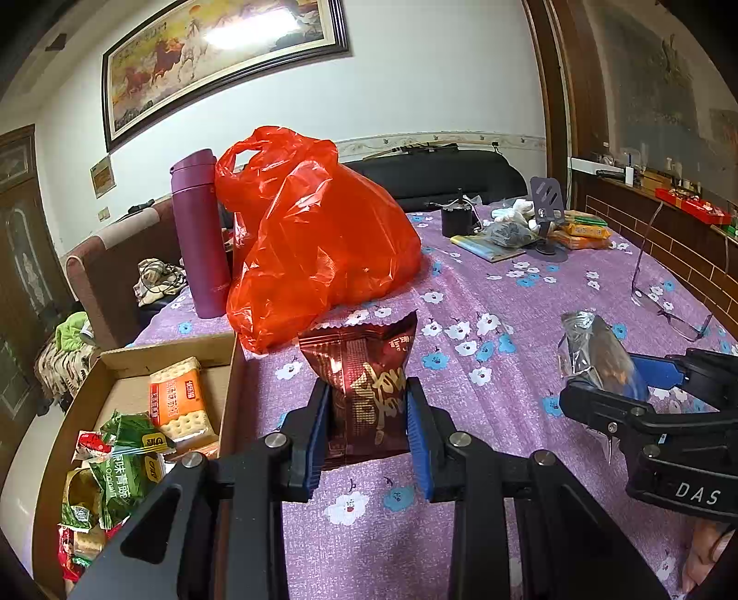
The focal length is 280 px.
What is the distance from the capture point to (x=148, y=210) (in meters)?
1.117

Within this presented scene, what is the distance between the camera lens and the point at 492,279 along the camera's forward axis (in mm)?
339

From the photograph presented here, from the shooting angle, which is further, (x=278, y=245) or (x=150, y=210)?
(x=150, y=210)

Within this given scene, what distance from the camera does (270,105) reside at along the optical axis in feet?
4.179

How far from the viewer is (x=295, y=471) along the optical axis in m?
0.068

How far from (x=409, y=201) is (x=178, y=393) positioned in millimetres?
1389

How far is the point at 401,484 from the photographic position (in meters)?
0.152

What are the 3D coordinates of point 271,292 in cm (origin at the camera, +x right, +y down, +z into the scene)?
(-9.7, -1.8, 27.4)

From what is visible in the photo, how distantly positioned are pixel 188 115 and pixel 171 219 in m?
0.734

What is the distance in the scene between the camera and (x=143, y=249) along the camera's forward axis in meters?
1.067

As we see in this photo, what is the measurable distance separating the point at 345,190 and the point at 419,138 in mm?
1464

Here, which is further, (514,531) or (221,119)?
(221,119)

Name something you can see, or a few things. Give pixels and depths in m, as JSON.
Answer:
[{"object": "dark red snack packet", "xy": [365, 393], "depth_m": 0.101}, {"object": "cardboard box", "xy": [229, 397], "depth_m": 0.189}, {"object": "red plastic bag", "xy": [318, 245], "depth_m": 0.282}]

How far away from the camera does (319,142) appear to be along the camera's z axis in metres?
0.270

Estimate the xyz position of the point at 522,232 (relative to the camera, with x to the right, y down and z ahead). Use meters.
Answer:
(0.251, -0.127, 0.400)

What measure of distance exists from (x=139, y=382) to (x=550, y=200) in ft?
2.039

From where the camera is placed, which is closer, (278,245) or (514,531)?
(514,531)

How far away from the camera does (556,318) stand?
0.259m
